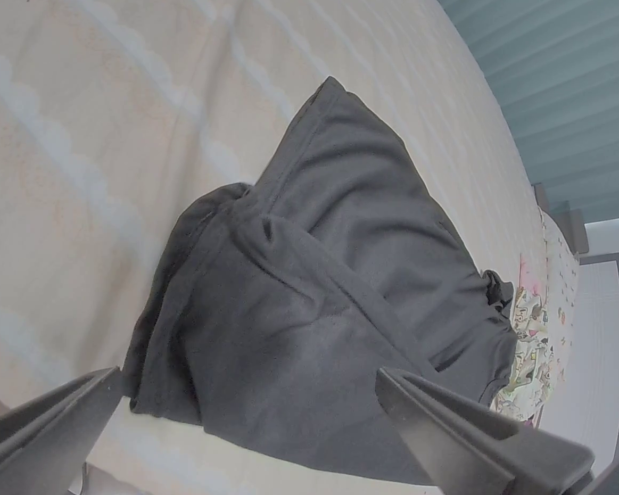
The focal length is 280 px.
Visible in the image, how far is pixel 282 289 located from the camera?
0.157 meters

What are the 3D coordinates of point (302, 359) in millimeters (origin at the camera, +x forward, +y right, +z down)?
(159, -3, 66)

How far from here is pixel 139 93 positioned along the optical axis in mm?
125

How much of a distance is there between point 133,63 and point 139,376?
0.578 ft

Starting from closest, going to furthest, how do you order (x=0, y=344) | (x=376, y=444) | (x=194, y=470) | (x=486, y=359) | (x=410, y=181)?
(x=0, y=344), (x=194, y=470), (x=376, y=444), (x=410, y=181), (x=486, y=359)

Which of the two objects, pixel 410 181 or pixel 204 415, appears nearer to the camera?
pixel 204 415

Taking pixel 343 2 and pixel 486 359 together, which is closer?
pixel 343 2

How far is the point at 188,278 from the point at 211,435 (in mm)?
92

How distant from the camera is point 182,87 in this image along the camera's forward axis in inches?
5.61

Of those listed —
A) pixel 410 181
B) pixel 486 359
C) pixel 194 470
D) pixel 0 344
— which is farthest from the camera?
pixel 486 359

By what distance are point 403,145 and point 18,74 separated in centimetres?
31.3

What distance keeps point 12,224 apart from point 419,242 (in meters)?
0.312

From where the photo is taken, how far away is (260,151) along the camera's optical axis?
0.177m

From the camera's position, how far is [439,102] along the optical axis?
0.441 metres

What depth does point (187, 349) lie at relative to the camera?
4.68 inches

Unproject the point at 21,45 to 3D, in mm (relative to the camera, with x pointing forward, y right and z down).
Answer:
(76, -150, -115)

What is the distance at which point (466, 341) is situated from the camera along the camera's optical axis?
1.160ft

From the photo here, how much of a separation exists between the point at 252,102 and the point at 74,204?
134mm

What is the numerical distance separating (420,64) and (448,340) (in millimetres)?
435

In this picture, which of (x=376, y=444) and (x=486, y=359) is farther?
(x=486, y=359)

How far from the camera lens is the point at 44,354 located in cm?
8.4

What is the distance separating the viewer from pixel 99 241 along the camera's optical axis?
0.351 feet

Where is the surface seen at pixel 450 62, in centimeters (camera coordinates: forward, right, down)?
(59.0, 36.9, -44.5)
